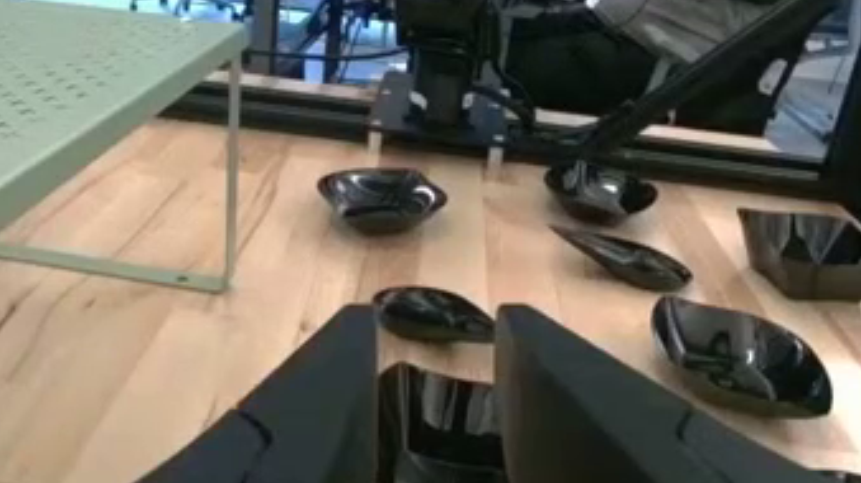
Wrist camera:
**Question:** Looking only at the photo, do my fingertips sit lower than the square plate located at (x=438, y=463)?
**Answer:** No.

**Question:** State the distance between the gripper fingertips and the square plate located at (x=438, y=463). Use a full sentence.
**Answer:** From the fingertips, the distance to the square plate located at (x=438, y=463) comes to 254 millimetres.

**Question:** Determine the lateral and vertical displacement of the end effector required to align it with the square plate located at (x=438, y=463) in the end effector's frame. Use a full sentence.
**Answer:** The in-plane displacement from the gripper axis to the square plate located at (x=438, y=463) amounts to 19 millimetres right and 166 millimetres down.

